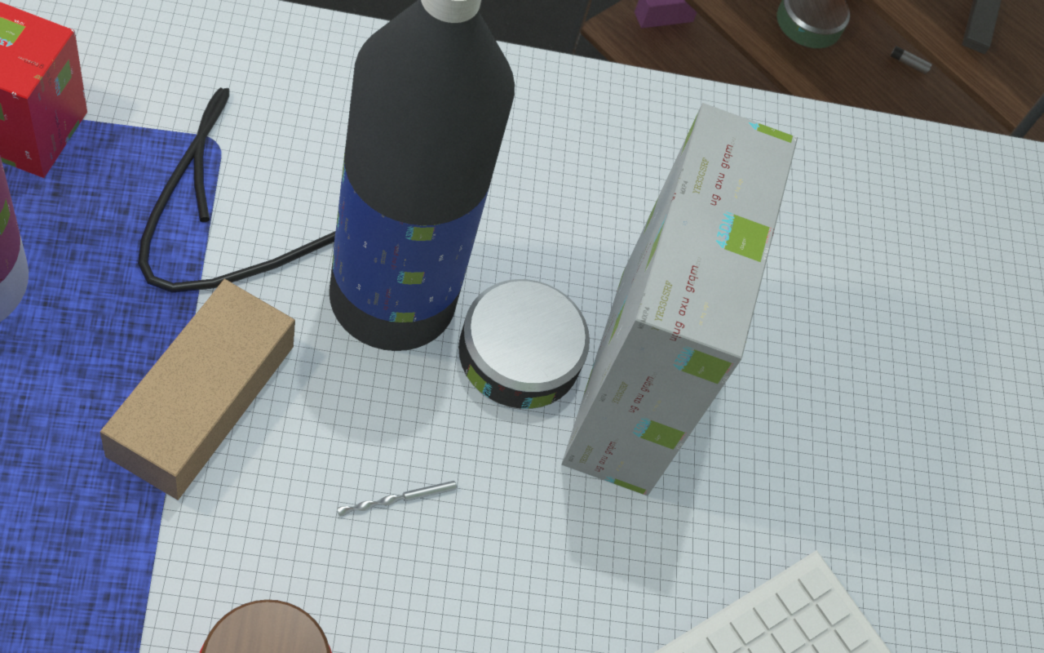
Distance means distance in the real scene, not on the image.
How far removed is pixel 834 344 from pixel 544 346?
22.7 centimetres

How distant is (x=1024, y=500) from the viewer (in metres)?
0.949

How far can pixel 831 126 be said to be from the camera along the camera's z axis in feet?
3.561

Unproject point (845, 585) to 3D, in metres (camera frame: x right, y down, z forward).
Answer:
(0.212, 0.170, 0.893)

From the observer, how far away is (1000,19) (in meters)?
1.497

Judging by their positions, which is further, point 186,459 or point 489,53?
point 186,459

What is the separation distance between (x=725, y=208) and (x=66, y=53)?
44.2 cm

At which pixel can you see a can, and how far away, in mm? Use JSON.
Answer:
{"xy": [523, 344], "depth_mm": 897}

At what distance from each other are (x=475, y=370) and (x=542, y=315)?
0.060 meters

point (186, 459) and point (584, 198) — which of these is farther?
point (584, 198)

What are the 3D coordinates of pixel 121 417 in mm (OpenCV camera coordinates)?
(-240, 54, 816)

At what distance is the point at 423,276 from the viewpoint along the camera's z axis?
2.742 ft

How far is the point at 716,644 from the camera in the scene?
2.756 ft

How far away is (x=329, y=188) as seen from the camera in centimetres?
97.1

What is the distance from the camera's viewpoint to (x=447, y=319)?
3.011 ft

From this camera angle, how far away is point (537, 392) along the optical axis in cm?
88.8

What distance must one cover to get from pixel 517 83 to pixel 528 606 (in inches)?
16.24

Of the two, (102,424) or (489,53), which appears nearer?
(489,53)
